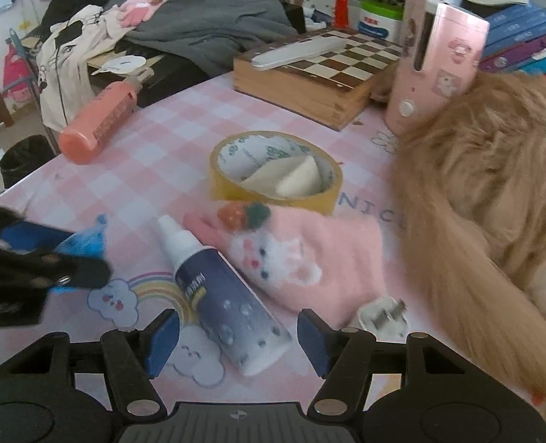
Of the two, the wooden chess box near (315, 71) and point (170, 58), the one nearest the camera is the wooden chess box near (315, 71).
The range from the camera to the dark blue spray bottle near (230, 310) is 15 cm.
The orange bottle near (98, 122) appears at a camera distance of 26 cm.
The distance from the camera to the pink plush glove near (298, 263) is 18 cm.
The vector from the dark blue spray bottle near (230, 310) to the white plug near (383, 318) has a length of 8 cm.
